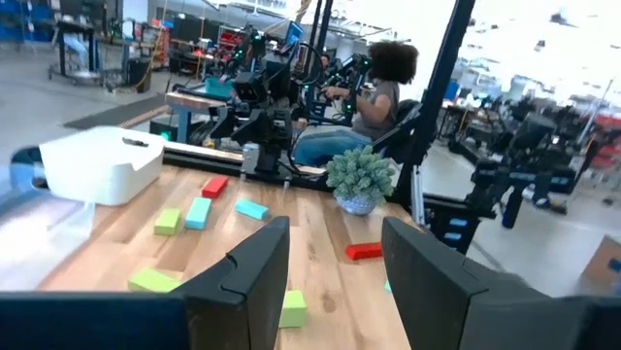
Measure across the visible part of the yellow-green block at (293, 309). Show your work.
Real size ≈ 4.0 cm
Endpoints: (293, 291), (293, 327)
Apparent size = 327 - 291 = 36 px
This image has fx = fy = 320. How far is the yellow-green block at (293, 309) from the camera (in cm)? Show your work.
Distance from the camera = focal length · real size / apparent size = 320 · 4.0 / 36 = 35.6 cm
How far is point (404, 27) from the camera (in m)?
4.000
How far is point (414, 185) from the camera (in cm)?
76.9
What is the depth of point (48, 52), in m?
4.825
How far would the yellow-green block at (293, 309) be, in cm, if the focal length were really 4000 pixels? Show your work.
Distance from the camera = focal length · real size / apparent size = 4000 · 4.0 / 36 = 444.4 cm
